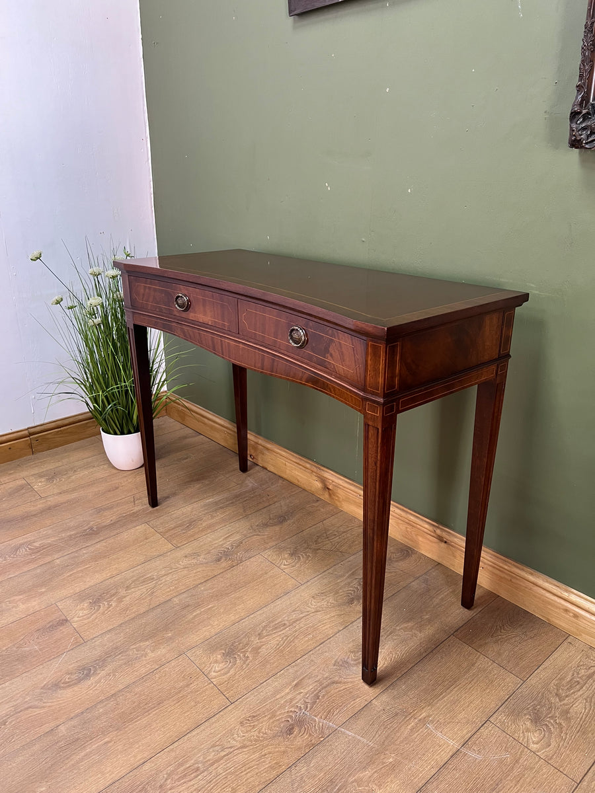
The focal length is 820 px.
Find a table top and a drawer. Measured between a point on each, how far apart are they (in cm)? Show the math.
Table top: at (334, 288), depth ≈ 190.4 cm
Drawer: at (317, 341), depth ≈ 175.7 cm
Difference across the image ≈ 14.0 cm
Depth difference = 190.4 - 175.7 = 14.7 cm
Distance = √(difference across the image² + depth difference²) = √(14.0² + 14.7²) = 20.3 cm
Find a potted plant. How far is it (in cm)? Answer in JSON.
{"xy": [104, 355], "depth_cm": 273.1}
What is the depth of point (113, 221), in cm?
305.4
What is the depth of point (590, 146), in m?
1.741
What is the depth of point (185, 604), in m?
2.151
